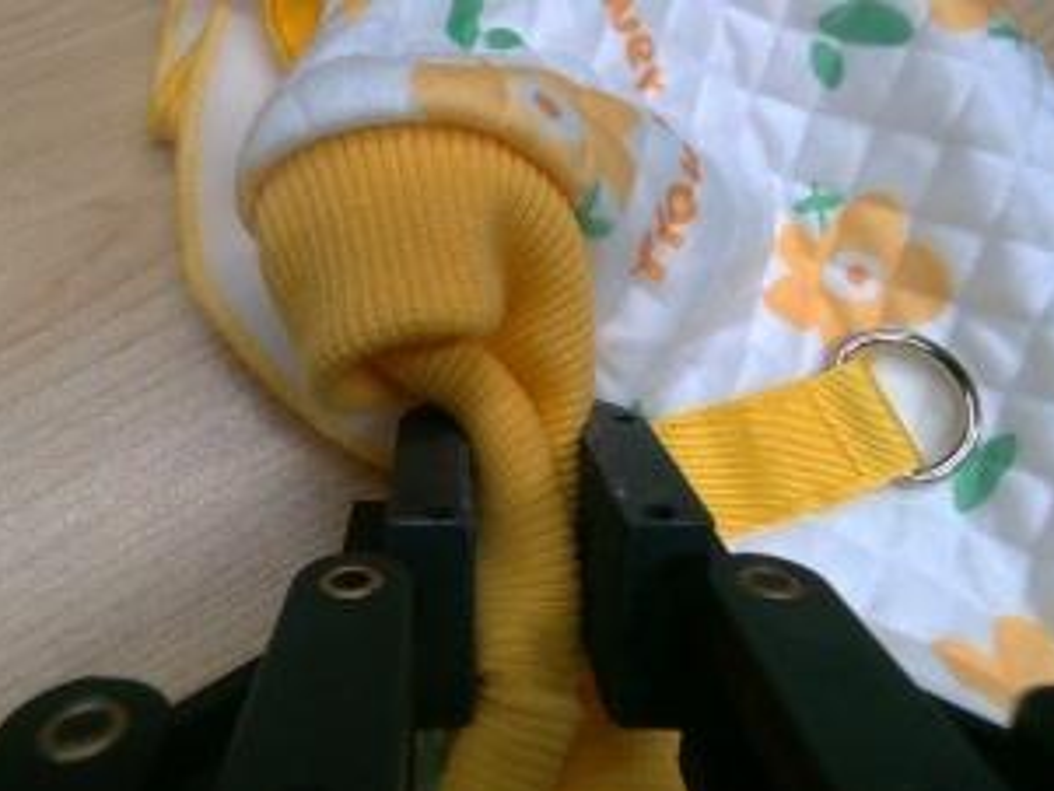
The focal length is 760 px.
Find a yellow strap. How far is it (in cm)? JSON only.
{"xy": [789, 449], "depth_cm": 10.2}
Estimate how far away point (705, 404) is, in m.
0.106
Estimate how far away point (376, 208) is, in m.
0.079
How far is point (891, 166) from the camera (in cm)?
12.8
